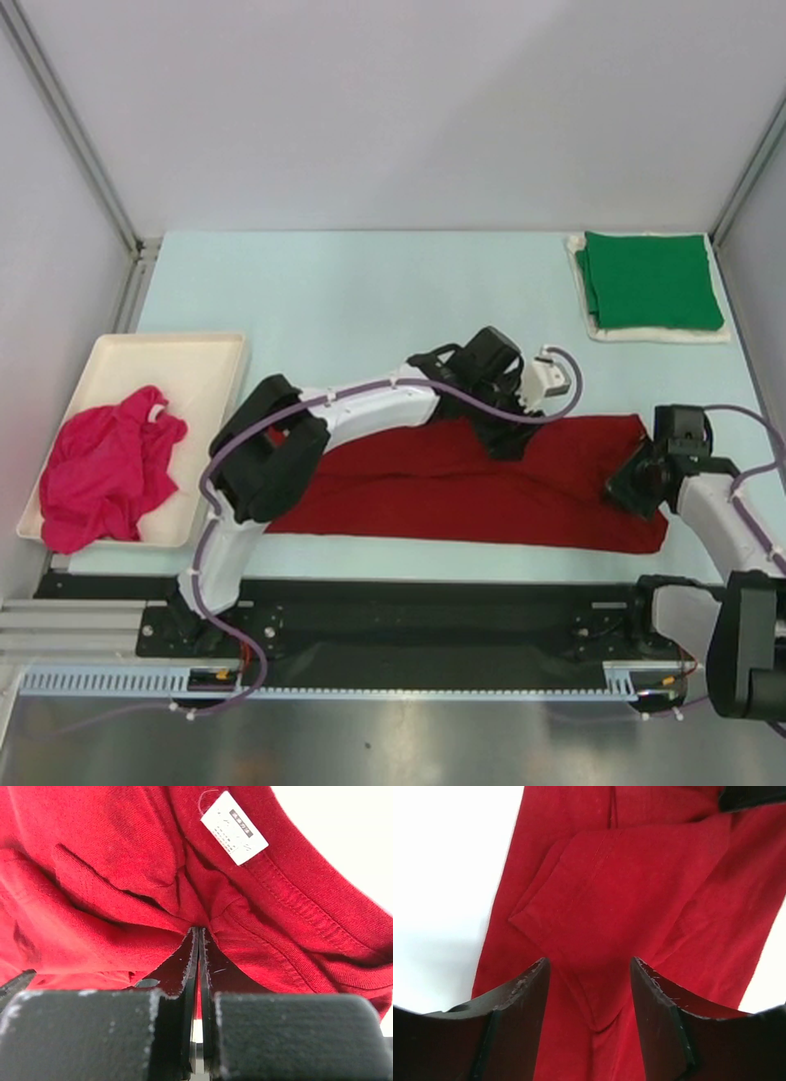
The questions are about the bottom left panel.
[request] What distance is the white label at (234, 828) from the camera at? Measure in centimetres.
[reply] ~10.4 cm
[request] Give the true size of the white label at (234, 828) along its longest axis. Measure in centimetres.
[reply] ~2.8 cm
